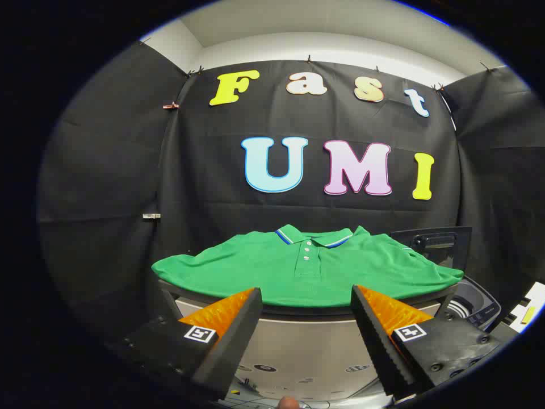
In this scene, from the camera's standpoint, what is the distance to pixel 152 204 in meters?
0.938

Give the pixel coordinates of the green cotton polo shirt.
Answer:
(306, 267)

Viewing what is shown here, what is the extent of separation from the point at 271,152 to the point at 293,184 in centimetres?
21.5

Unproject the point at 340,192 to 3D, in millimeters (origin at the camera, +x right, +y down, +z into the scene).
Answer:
(324, -70, 853)

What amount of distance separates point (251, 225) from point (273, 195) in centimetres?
20.3

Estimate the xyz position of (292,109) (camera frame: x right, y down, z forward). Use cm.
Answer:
(8.0, -58.4, 87.1)

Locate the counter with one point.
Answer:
[304, 311]

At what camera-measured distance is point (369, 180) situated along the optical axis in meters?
0.831

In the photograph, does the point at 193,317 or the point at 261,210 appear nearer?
the point at 193,317

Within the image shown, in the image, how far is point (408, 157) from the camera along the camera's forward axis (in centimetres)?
78.8

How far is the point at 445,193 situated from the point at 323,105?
933 millimetres

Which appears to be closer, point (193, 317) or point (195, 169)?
point (193, 317)

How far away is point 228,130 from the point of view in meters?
0.908

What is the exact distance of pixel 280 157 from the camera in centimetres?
88.0

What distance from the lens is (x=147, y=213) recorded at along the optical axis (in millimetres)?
904

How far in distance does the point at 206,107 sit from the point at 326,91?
0.703m

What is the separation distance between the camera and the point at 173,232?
0.962 m

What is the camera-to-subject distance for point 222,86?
2.956 feet
